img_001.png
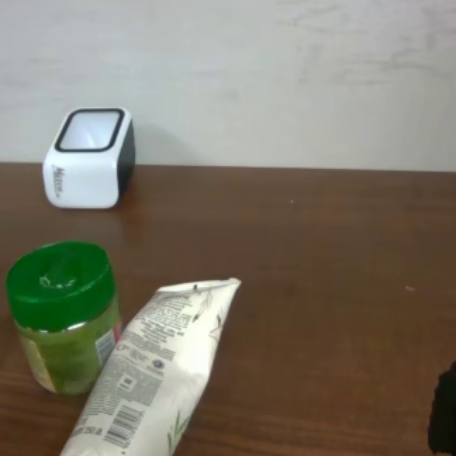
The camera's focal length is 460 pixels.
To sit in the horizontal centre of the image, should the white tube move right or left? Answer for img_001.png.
Right
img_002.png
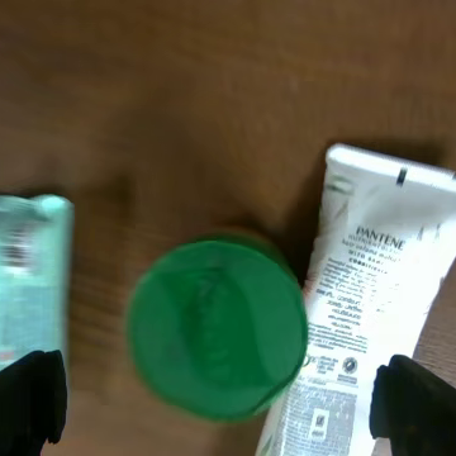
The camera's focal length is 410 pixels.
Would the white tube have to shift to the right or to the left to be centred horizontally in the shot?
Left
